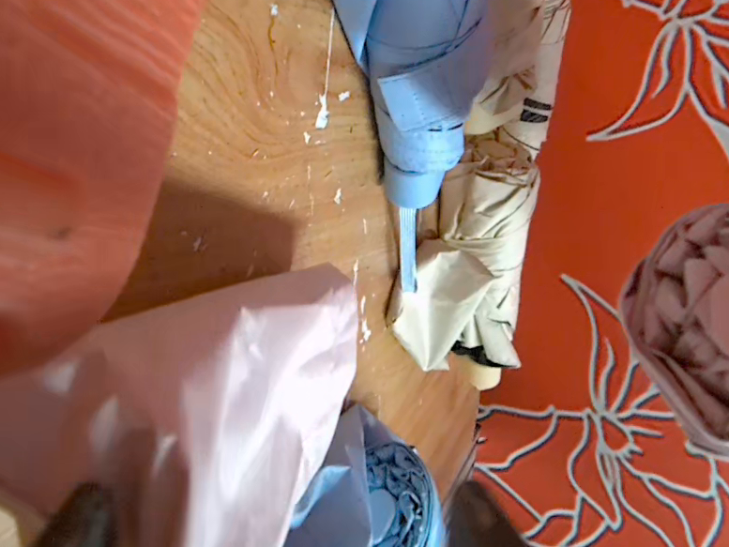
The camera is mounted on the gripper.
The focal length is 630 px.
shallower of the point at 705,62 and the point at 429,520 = The point at 429,520.
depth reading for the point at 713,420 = 9.3 in.
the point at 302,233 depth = 10.1 in.
